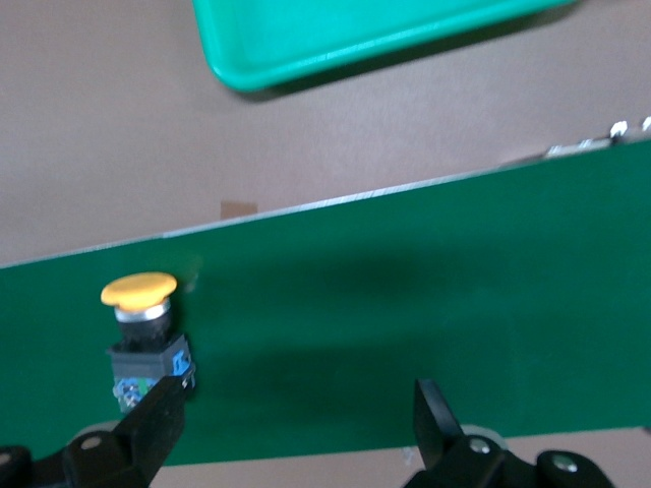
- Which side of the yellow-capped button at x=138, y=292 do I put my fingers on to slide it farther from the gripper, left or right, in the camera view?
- right
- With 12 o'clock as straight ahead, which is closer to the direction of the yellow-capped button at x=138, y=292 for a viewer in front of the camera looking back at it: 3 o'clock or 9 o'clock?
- 3 o'clock
